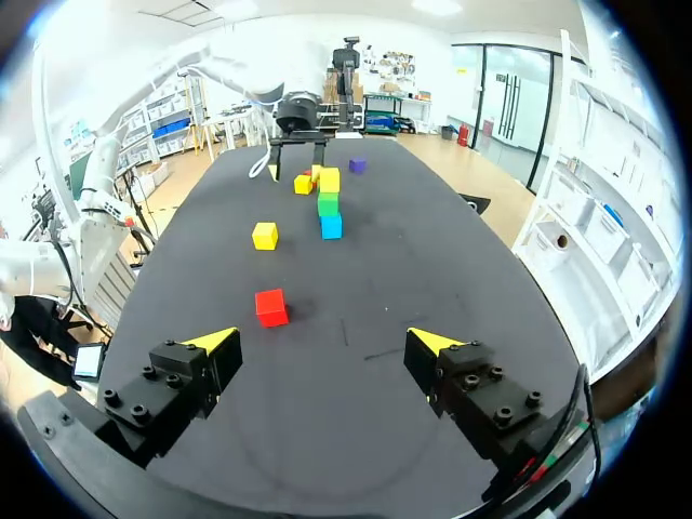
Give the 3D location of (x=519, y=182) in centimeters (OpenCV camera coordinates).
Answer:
(309.6, -114.2, 268.0)

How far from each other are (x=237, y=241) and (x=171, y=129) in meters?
4.77

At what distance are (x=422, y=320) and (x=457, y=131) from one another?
208.57 inches

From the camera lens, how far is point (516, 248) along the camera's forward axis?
1251 mm

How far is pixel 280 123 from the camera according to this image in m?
0.41

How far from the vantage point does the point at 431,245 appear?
1.150 feet

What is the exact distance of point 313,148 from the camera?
706 millimetres

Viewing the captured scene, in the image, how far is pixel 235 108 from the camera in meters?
2.31

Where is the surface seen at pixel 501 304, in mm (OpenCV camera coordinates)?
(245, 76, 257)

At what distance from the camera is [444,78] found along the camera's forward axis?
345.3 centimetres

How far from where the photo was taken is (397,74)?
348.2cm

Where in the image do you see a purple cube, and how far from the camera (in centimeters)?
(357,165), 54.4 centimeters

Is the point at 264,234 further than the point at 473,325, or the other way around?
the point at 264,234

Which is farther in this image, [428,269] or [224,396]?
[428,269]

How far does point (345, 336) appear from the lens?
23.8 centimetres

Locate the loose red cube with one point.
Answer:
[270,305]

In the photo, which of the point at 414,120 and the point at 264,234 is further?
the point at 414,120

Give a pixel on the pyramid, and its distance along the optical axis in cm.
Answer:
[330, 207], 34.2 cm

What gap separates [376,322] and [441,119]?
5522mm

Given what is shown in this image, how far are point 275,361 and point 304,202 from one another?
31.5 cm
